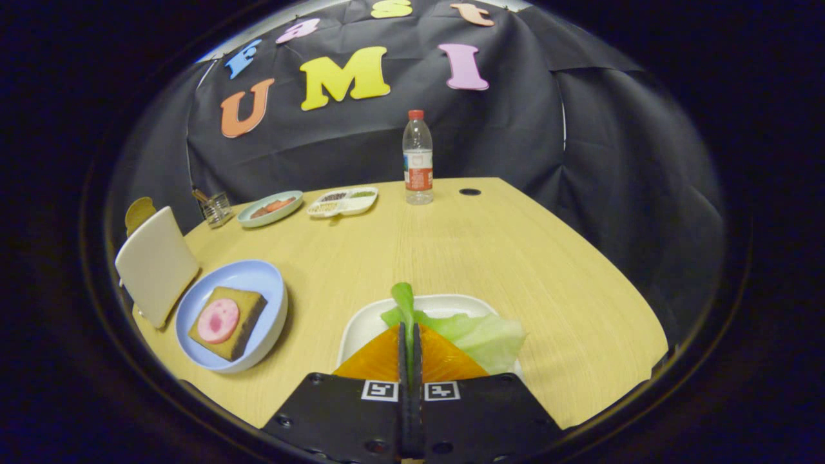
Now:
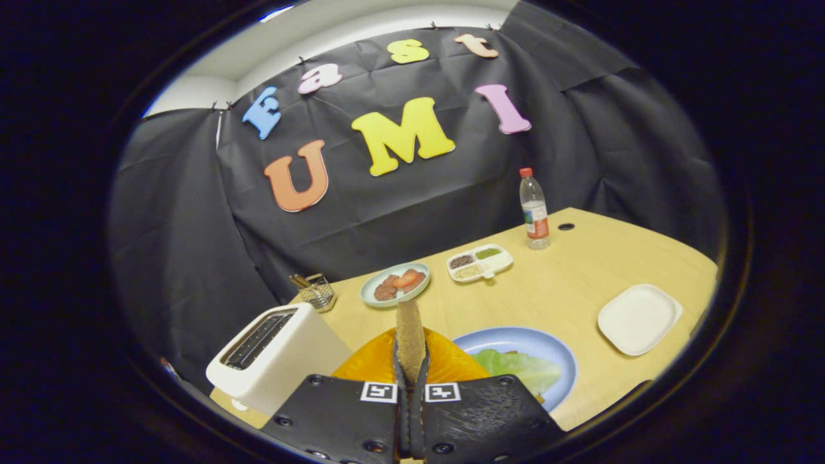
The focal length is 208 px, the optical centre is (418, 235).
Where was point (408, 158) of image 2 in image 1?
[339, 97]
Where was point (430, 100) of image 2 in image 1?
[383, 49]
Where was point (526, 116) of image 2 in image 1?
[487, 78]
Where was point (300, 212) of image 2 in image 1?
[235, 138]
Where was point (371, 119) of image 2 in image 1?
[319, 62]
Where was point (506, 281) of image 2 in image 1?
[347, 224]
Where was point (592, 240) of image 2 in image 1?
[479, 210]
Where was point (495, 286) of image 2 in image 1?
[333, 227]
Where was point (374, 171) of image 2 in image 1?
[304, 106]
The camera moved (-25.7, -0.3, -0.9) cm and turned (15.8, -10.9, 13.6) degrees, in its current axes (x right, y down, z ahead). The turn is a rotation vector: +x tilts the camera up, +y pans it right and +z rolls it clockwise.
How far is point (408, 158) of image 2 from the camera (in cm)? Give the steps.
Same point in image 1: (339, 97)
Lens distortion: too large to triangulate
Depth by eye ≈ 78.9 cm
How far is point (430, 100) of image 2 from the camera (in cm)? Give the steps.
Same point in image 1: (383, 49)
Lens distortion: too large to triangulate
Depth by eye ≈ 71.2 cm
